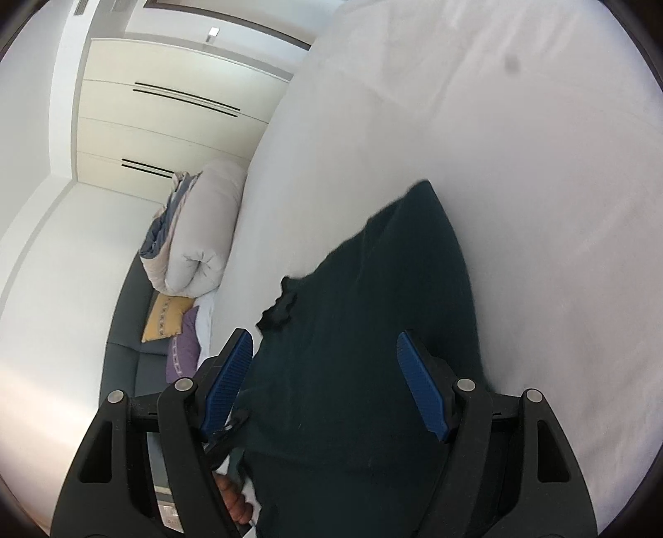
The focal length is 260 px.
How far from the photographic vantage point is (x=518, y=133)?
0.130m

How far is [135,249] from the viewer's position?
2027 mm

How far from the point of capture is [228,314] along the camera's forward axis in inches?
35.12

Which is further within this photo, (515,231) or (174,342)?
(174,342)

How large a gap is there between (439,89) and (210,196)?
1339 millimetres

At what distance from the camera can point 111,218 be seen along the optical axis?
6.514 ft

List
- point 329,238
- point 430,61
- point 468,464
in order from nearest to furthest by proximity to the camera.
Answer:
point 468,464 < point 430,61 < point 329,238

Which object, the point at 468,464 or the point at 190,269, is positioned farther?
the point at 190,269

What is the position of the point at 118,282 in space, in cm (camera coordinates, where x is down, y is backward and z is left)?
(9.5, -178.5, 194.4)

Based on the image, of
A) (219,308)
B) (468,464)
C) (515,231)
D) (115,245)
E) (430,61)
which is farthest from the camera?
(115,245)

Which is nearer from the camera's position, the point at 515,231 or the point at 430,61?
the point at 515,231

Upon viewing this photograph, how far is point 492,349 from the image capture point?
133mm

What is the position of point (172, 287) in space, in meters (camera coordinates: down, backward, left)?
(0.093, -1.360, 0.957)

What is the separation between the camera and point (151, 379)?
4.448 ft

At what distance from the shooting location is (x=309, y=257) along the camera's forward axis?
0.394 m

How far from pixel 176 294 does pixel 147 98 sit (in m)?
1.923

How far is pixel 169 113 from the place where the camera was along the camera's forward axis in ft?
5.692

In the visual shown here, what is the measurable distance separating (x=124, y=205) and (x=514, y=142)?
3.230 metres

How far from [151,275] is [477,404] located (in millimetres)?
1626

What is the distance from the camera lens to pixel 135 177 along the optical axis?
2.091m

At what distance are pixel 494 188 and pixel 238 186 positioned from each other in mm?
1479

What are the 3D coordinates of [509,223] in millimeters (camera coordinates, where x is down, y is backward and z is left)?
(-32, -138, -119)

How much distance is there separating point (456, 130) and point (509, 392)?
0.689 ft
